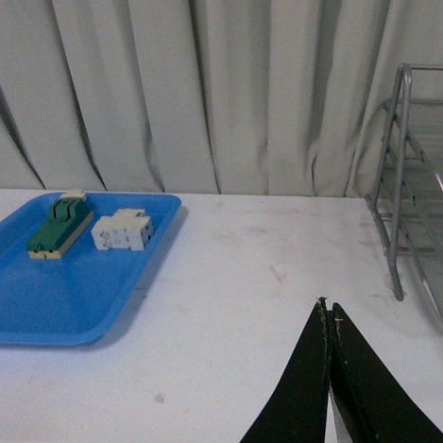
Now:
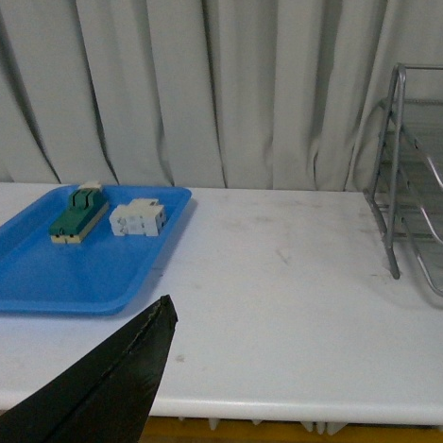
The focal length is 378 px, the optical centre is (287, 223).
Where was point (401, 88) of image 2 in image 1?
[407, 90]
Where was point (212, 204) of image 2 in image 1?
[204, 212]
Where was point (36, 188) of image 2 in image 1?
[18, 195]
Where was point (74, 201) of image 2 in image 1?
[54, 212]
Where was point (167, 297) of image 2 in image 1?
on the gripper
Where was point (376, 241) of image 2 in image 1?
[378, 255]
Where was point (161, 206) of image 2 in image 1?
[148, 217]
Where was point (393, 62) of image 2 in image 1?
[397, 61]
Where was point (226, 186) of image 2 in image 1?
[219, 192]
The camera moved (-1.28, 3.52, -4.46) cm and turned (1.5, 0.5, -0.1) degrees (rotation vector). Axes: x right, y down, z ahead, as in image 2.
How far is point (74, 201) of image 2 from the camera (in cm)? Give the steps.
Match in image 1: (54, 212)
Lens distortion: small
Corrected for the turn = (54, 212) rotated by (-1.5, -0.5, 0.1) degrees = (50, 221)
Shift in x = 50 - 74 = -24 px
Pixels from centre = 50 - 287 = -237 px
Depth = (focal length · move right - pixels from centre · move ahead) / shift = (378 · (-1.28) - (-237) · (-4.46)) / (-24) = (-483.84 - 1057.02) / (-24) = -1540.86 / (-24) = 64.2 cm
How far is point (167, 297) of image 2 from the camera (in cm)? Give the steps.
Match in image 1: it moves with the camera, so can't triangulate
Estimated depth ≈ 10.0 cm
